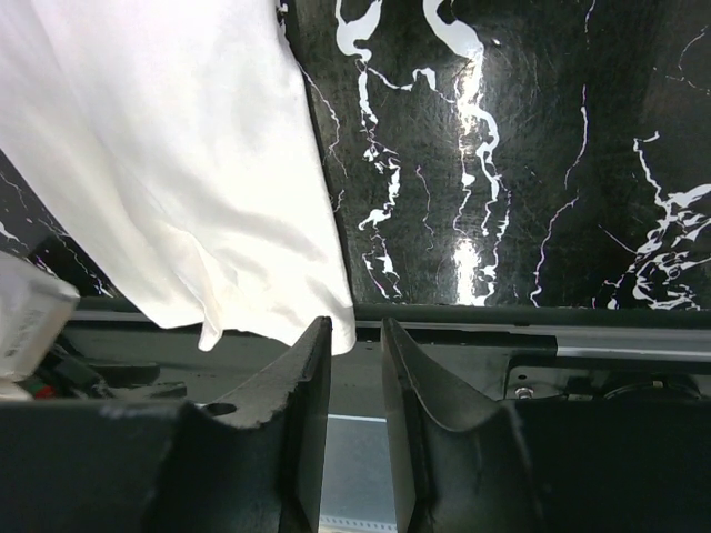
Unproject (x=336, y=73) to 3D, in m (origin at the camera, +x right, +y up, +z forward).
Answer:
(-0.011, 0.094, 0.206)

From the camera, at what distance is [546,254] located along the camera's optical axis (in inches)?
10.29

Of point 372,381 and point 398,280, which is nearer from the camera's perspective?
point 398,280

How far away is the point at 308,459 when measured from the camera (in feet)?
0.331

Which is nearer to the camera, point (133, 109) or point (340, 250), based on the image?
point (133, 109)

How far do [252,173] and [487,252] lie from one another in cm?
14.6

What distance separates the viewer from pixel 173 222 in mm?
280

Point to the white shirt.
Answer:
(167, 167)

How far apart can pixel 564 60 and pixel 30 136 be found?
0.286 m

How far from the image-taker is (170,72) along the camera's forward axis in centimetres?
20.6

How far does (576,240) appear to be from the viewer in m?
0.251

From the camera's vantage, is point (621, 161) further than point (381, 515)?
No

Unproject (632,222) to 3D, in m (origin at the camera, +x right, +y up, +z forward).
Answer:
(0.150, 0.027, 0.237)

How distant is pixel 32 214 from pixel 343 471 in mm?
427

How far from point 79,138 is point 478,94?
22.0cm

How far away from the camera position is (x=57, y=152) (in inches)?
10.00

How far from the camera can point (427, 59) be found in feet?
0.640

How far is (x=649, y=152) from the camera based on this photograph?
0.208 m
